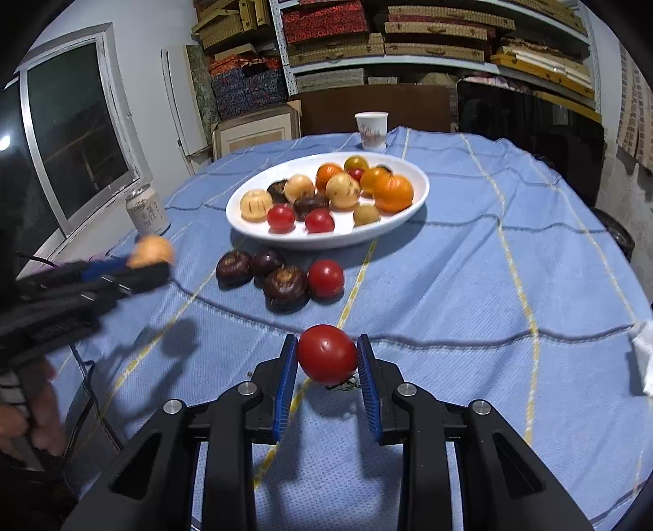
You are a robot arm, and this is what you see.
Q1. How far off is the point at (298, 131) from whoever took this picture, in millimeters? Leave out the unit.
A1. 1241

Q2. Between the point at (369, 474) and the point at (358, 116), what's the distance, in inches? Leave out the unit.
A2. 22.7

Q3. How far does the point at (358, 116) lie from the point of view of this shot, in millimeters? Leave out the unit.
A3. 457

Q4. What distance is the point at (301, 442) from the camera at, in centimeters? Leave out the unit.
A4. 12.5

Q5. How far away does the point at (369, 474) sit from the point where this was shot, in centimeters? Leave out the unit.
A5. 10.5

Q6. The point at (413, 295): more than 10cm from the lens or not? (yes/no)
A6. yes

